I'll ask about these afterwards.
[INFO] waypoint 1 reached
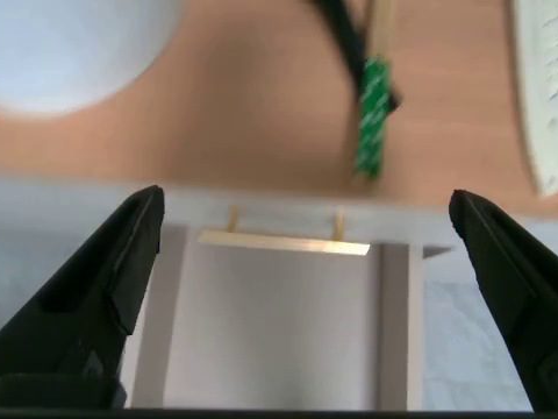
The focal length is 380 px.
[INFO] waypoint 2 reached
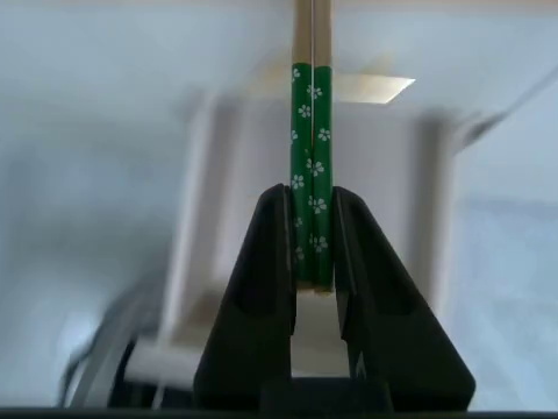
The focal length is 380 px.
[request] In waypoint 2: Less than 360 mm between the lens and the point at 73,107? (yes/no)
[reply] no
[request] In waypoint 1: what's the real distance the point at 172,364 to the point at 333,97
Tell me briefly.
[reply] Straight line: 490 mm.
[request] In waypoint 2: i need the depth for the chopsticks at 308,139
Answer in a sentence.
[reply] The depth is 131 mm.
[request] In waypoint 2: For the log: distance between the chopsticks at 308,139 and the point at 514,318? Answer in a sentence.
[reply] They're about 992 mm apart.
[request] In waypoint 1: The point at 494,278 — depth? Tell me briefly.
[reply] Roughly 108 mm from the viewpoint.
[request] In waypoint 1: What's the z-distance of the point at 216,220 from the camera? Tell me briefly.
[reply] Roughly 345 mm.
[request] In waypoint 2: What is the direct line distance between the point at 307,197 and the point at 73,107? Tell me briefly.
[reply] 604 mm
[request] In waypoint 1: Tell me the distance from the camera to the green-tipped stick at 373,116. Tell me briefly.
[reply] Close to 229 mm.
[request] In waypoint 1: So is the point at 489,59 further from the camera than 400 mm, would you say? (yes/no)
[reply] no
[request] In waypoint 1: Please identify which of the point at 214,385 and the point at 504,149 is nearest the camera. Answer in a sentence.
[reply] The point at 504,149 is nearer.
